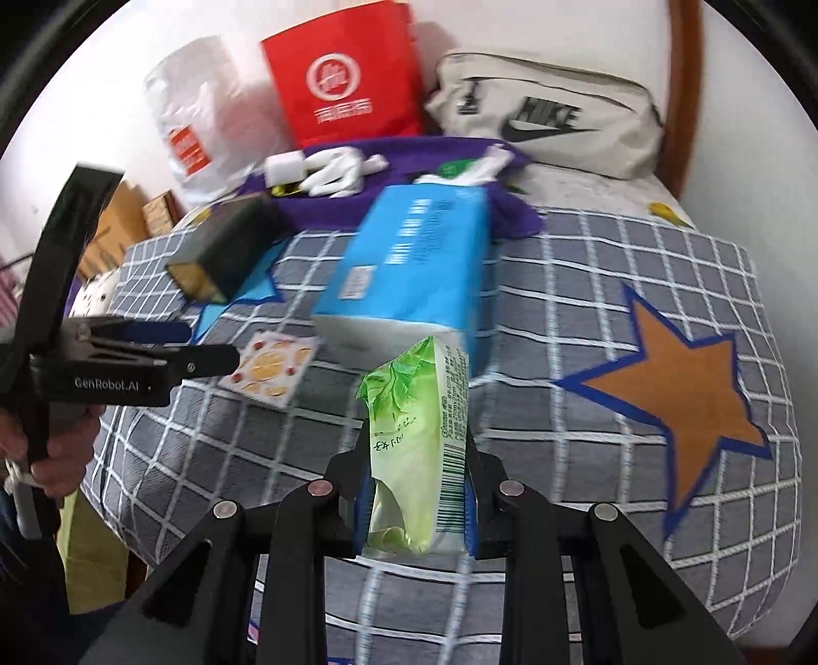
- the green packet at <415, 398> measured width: 3.1 cm
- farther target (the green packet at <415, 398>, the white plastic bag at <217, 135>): the white plastic bag
